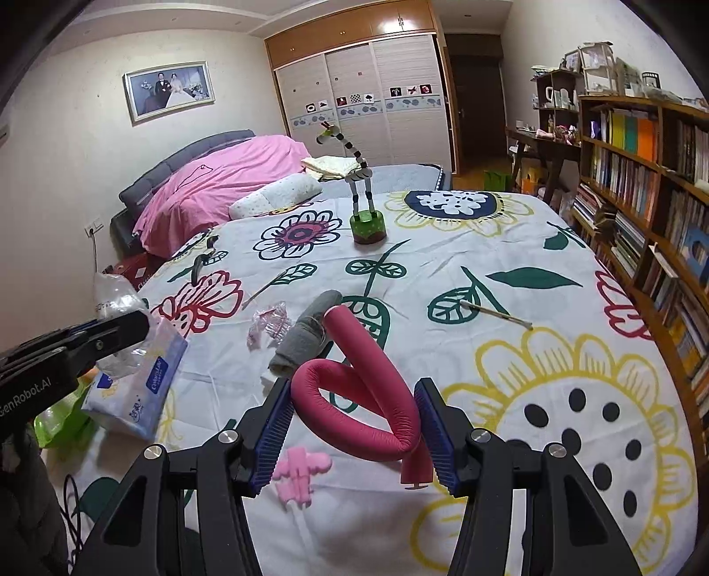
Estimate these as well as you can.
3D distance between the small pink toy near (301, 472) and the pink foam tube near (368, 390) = 3.4 inches.
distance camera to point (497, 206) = 14.9 inches.
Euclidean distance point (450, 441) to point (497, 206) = 16.7 inches.
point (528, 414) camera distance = 5.9 inches.
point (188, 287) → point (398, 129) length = 140.4 inches.
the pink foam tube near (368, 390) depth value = 4.6 inches.
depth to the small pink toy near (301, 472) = 6.0 inches.
